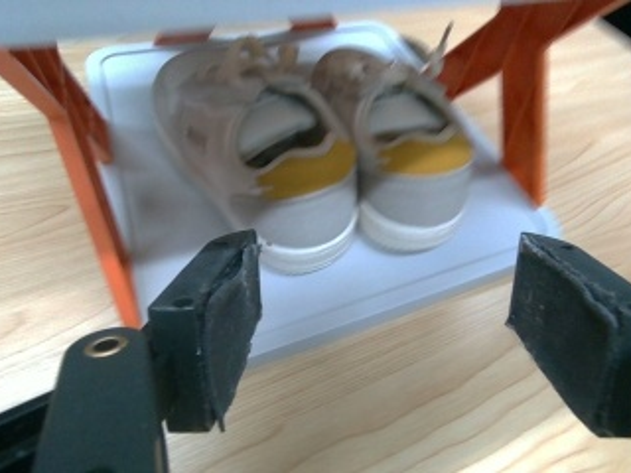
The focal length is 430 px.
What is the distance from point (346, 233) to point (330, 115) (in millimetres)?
58

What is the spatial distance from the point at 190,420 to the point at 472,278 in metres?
0.187

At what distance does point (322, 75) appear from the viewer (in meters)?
0.235

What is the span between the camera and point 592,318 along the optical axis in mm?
69

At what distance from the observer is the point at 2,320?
0.676ft

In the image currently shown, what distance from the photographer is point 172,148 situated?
24.2cm

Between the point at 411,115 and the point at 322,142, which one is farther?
the point at 411,115

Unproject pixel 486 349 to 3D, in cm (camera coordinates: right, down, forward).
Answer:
(8.7, 5.8, 21.2)

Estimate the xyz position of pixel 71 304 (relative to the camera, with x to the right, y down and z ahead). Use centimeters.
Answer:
(-11.6, 3.3, 21.3)

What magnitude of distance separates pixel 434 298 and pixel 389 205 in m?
0.058

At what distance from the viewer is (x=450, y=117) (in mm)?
212

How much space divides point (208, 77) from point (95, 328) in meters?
0.132

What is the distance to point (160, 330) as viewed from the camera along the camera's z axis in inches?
2.67

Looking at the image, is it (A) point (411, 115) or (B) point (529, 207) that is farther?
(B) point (529, 207)

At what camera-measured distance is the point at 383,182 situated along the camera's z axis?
0.199 meters

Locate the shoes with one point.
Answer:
(322, 168)

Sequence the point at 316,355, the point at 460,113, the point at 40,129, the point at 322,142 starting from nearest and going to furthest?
the point at 322,142, the point at 316,355, the point at 40,129, the point at 460,113

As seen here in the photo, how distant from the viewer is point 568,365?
0.075 m
